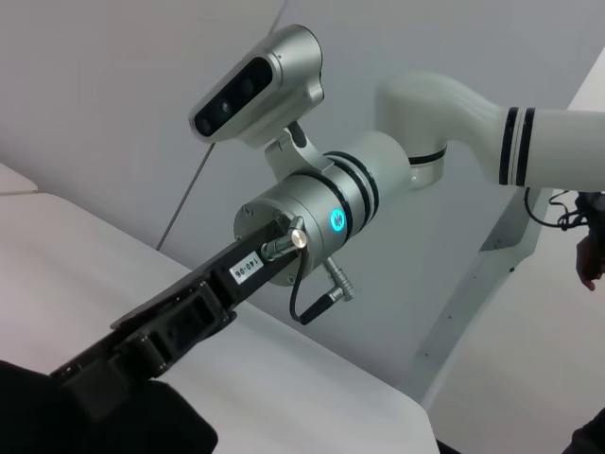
viewer distance to pixel <321, 147> (meters) = 0.758
camera-to-pixel <485, 356> distance (meters) = 2.287
pixel <498, 139> observed depth (meters) = 0.447
depth at pixel <399, 278> (meters) = 0.773
distance camera to pixel <132, 228> (meters) = 0.795
